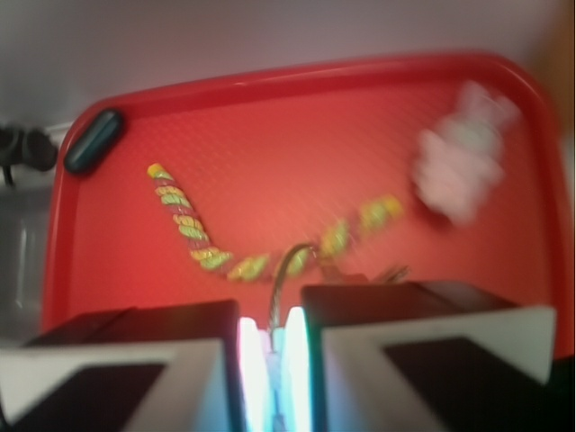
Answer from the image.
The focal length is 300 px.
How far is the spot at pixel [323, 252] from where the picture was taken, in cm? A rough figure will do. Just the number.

22

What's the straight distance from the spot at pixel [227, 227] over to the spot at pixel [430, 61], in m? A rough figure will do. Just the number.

0.20

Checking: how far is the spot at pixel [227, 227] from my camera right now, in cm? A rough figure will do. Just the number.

23

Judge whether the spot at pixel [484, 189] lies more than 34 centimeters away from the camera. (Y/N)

N

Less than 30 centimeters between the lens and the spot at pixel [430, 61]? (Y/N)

Y

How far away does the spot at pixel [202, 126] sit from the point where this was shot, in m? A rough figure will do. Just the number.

0.26

